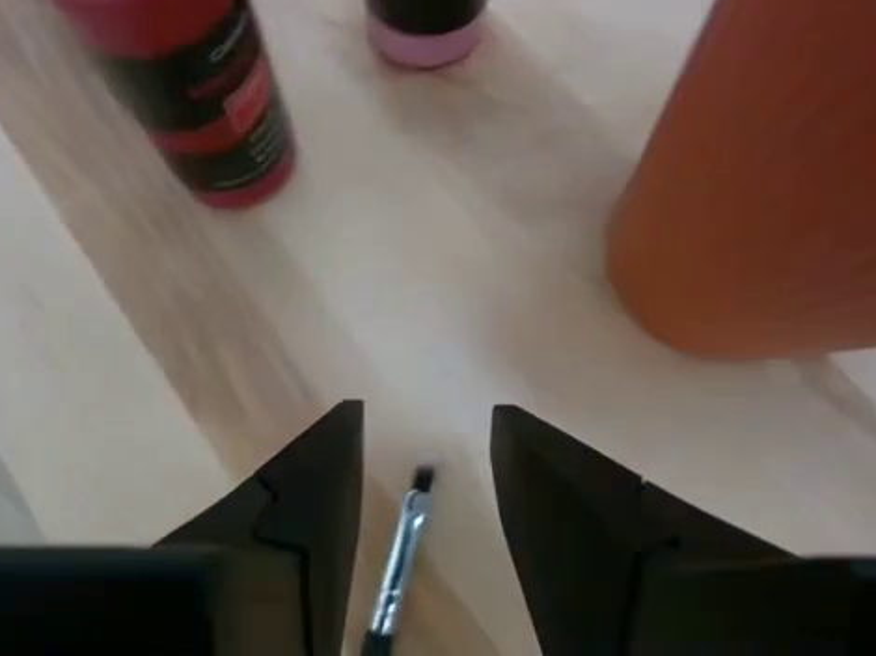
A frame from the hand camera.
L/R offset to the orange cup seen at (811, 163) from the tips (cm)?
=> Right 4.1 centimetres
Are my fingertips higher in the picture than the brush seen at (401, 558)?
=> Yes
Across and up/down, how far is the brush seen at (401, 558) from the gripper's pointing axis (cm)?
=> Left 0.4 centimetres / down 4.3 centimetres
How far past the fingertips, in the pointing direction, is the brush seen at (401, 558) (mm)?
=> About 15 millimetres
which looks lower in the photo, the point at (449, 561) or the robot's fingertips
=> The point at (449, 561)
